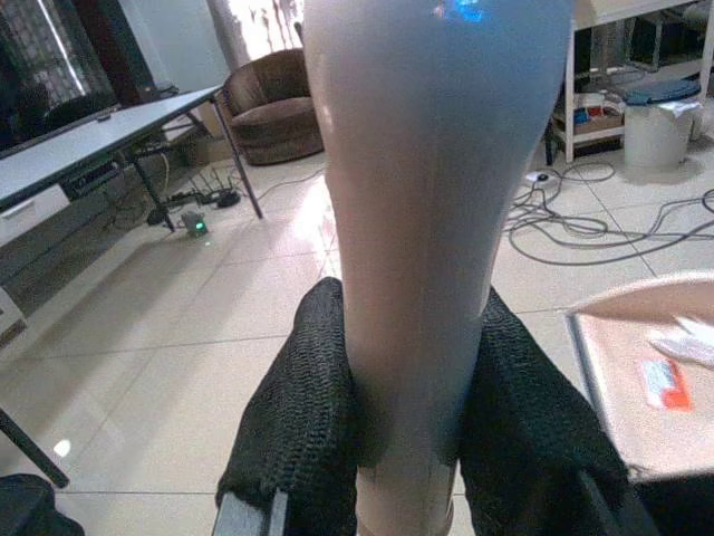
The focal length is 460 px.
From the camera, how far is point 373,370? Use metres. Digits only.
0.064
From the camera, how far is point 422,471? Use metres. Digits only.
0.076
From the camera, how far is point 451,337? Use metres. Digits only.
0.060
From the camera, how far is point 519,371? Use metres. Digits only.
0.064
